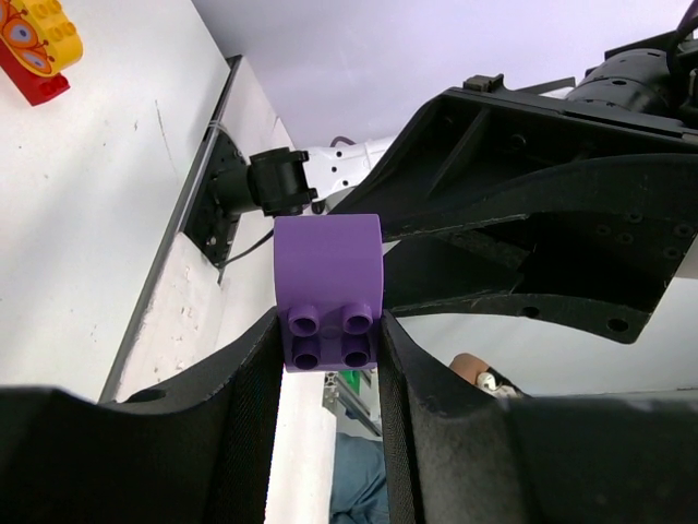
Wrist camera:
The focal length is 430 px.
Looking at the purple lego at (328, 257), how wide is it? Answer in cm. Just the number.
3.1
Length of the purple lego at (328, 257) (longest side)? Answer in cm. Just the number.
5.0
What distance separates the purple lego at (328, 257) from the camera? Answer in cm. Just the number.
12.2
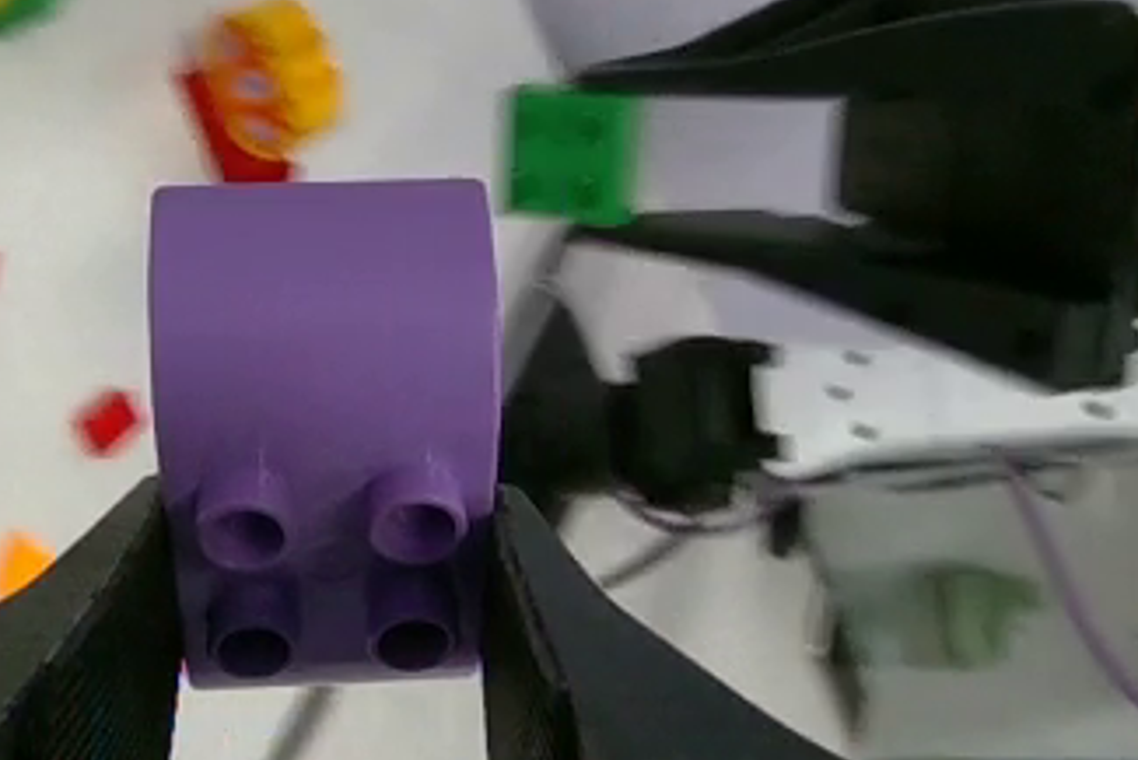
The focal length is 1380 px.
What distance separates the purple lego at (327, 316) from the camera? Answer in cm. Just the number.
12.2
